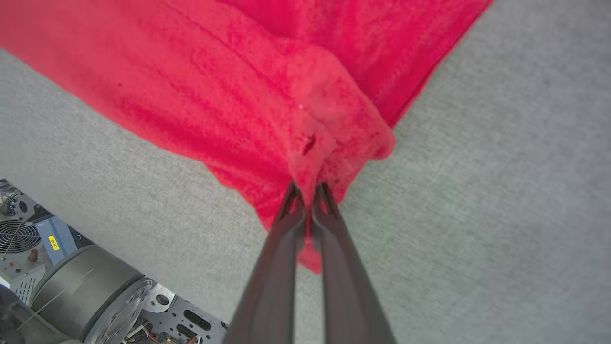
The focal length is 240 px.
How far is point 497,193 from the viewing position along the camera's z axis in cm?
10.2

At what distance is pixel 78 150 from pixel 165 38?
3.82 inches

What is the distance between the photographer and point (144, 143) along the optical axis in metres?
0.13

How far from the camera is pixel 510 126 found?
0.311 feet

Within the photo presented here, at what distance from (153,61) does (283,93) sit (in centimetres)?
6.6

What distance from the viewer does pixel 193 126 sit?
11.5cm

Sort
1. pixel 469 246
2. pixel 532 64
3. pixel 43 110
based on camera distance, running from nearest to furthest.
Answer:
pixel 532 64 → pixel 469 246 → pixel 43 110

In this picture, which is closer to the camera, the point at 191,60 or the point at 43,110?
the point at 191,60

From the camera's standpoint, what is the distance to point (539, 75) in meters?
0.09

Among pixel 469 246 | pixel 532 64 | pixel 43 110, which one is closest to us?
pixel 532 64

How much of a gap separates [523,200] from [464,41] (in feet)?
0.25

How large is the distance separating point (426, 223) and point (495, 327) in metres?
0.08

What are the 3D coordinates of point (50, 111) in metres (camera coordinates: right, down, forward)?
(-0.155, -0.034, 0.135)

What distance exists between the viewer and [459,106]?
0.314 feet

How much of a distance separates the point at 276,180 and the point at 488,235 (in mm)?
105

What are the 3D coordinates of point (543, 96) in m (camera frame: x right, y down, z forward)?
(0.098, -0.029, 0.091)

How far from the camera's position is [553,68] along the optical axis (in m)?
0.09

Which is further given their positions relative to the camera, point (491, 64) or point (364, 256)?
point (364, 256)

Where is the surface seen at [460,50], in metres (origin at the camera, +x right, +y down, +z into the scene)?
(0.063, -0.047, 0.091)

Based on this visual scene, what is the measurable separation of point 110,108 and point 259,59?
89 mm

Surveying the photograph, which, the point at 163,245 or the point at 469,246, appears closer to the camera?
the point at 469,246

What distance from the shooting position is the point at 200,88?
0.361 ft

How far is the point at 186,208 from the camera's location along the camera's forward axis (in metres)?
0.13
